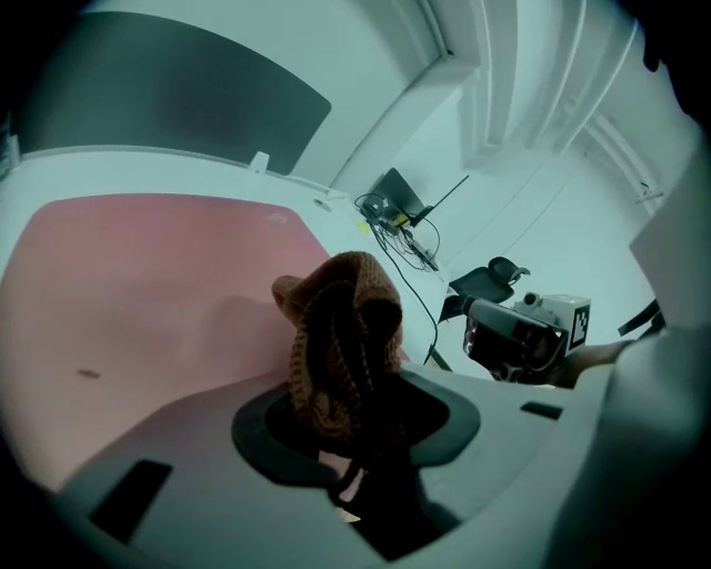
Q1. Point (314, 187) further away than point (428, 236)? Reply YES or NO.
A1. NO

Q2. Distance of point (362, 219) from the lens? Roughly is fine. Reply in plain English.
A2. Its depth is about 22in.

Q3. Point (334, 236) — depth? Roughly is fine. Reply in plain English.
A3. I'd say 15in.

Q4. Between point (334, 236) and point (428, 236), what's the distance? Roughly is fine. Reply in plain English.
A4. They're about 59in apart.

Q5. Could you estimate how far point (234, 238) is from the camera? Roughly is fine. Reply in plain English.
A5. It's about 8in away.

Q6. depth of point (440, 265)
Roughly is fine. Reply in plain English.
A6. About 52in from the camera.

